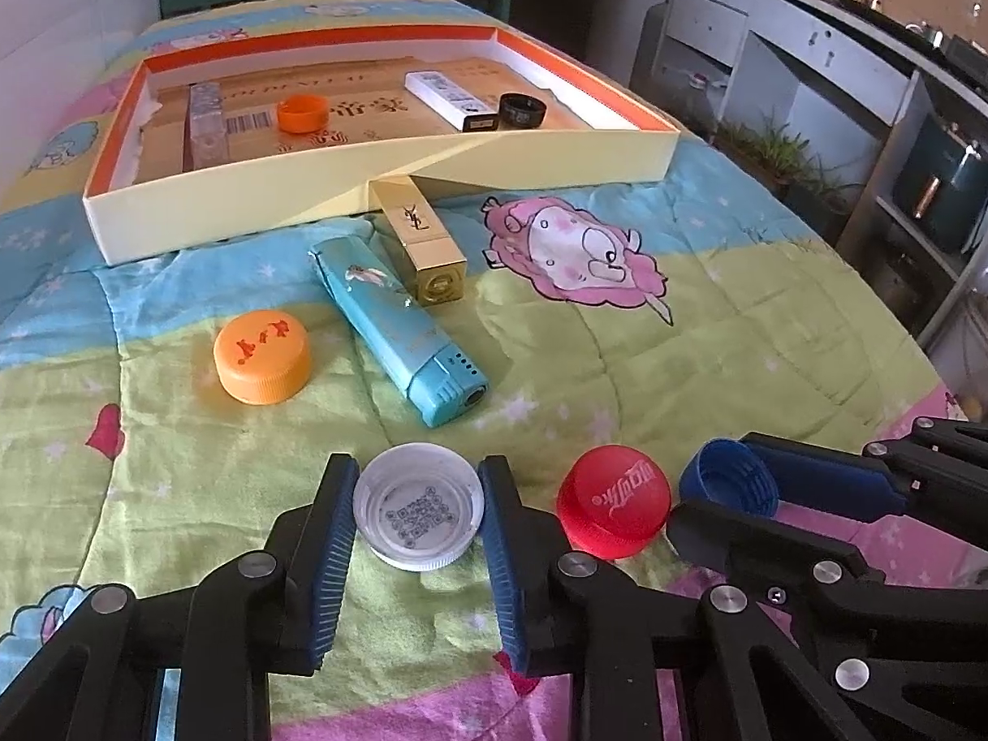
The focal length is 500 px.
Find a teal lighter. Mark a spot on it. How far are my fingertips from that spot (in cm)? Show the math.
Where the fingertips would meet: pixel (420, 470), depth ≈ 13.1 cm
Teal lighter: pixel (398, 332), depth ≈ 15.2 cm
Forward = object depth − fingertip depth = 15.2 − 13.1 = 2.1 cm
Right of the fingertips ≈ -0.7 cm
Down from the fingertips ≈ -3.7 cm
Total distance = √(forward² + right² + down²) = √(2.1² + (-0.7)² + (-3.7)²) = 4.3 cm
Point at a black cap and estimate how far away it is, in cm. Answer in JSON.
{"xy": [522, 110], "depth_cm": 28.2}
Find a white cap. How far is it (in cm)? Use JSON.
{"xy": [418, 519], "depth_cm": 11.6}
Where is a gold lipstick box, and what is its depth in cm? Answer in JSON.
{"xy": [422, 251], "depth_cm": 17.0}
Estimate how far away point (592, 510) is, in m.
0.113
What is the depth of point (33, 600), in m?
0.089
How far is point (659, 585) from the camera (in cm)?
11.0
